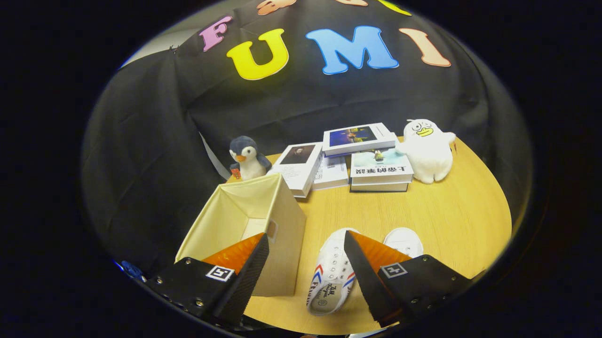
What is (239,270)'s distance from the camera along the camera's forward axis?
0.07 metres

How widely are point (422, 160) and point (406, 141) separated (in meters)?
0.08

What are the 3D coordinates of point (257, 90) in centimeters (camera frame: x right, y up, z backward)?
(-24.8, 50.2, -65.7)

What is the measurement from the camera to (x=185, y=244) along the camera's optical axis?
21.3 cm

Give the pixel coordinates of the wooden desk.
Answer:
(451,211)

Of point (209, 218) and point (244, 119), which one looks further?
point (244, 119)

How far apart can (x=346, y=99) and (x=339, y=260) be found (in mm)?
714

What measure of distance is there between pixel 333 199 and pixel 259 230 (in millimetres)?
239

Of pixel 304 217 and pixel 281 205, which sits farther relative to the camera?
pixel 304 217

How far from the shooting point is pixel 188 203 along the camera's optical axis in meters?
0.78

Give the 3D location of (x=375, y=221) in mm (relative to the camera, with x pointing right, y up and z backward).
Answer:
(166, -128, -325)

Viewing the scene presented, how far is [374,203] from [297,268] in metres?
0.27

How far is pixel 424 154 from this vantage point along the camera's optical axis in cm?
31.2

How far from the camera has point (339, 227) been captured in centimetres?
34.8

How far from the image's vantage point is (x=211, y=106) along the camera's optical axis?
743 mm

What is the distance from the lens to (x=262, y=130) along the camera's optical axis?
82.1 centimetres

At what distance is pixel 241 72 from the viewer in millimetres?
584

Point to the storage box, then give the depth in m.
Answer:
[244, 230], 0.419 m

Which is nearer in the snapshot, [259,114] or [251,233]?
[251,233]
